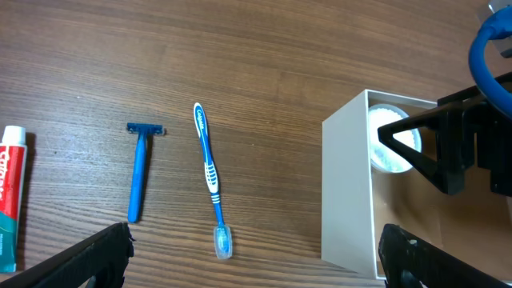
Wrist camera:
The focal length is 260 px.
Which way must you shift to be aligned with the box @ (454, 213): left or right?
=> The box @ (454, 213)? right.
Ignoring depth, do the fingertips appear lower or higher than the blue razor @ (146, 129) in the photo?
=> In the photo, the fingertips appear lower than the blue razor @ (146, 129).
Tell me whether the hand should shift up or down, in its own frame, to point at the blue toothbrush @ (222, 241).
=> In gripper coordinates, the vertical direction toward the blue toothbrush @ (222, 241) is down.
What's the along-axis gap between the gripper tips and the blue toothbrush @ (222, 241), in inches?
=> Approx. 5.3 in.
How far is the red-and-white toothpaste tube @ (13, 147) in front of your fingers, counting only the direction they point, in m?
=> Close to 0.164 m.
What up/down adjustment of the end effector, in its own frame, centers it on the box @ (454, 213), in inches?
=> For the arm to point straight at the box @ (454, 213), its up/down shift in the tool frame is 7.2 in down.
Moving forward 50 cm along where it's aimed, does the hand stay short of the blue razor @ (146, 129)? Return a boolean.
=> false
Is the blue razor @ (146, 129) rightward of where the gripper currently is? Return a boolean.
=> false
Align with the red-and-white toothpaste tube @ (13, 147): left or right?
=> Left!
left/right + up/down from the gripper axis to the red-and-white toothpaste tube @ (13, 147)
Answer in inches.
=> It's 9.8 in left and 1.8 in down in the gripper's frame.
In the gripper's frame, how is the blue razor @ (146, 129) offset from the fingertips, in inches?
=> Using the gripper's own axes, the move from the fingertips to the blue razor @ (146, 129) is 5.0 in left, 1.8 in down and 8.3 in forward.
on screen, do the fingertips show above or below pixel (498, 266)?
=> The fingertips appear above pixel (498, 266) in the image.
